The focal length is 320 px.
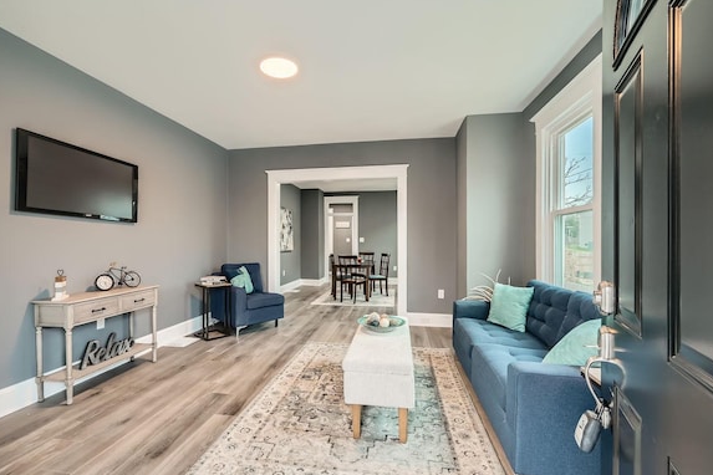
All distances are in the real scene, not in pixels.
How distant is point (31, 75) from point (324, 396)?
3.23 meters

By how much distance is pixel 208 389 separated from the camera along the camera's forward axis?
2.45m

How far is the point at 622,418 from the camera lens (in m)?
0.75

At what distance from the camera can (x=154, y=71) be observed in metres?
2.66

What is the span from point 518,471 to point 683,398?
133 centimetres

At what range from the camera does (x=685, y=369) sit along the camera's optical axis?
0.51m

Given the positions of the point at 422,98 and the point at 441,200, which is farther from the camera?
the point at 441,200

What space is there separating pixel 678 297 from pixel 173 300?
4.26m

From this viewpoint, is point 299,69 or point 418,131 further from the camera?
point 418,131

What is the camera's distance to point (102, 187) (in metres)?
2.77

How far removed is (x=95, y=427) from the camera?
1921 millimetres

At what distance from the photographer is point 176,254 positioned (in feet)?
12.4

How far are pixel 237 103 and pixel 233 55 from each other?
91cm

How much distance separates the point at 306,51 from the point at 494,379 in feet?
8.55

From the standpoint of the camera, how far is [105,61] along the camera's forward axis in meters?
2.49

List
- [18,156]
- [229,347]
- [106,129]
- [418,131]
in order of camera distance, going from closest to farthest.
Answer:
[18,156] → [106,129] → [229,347] → [418,131]

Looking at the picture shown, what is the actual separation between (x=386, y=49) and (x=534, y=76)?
4.81 ft

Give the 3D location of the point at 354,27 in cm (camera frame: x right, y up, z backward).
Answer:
(-2, 143, -219)

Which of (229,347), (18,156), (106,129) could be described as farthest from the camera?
(229,347)

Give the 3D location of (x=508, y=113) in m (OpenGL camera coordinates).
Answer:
(1.74, 1.43, -3.75)

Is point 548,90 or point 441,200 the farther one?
point 441,200

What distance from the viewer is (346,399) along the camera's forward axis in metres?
1.85

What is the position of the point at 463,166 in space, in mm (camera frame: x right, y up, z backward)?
(1314, 884, -3994)
